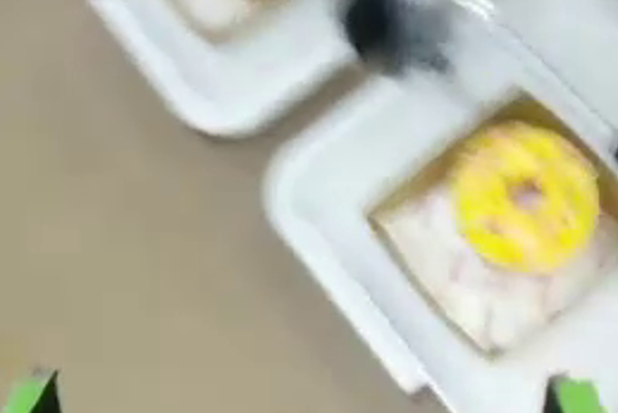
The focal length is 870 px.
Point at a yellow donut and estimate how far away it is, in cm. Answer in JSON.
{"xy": [523, 185], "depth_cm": 54.0}
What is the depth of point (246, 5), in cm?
67.8
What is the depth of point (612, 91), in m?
0.581
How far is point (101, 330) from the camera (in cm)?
60.7
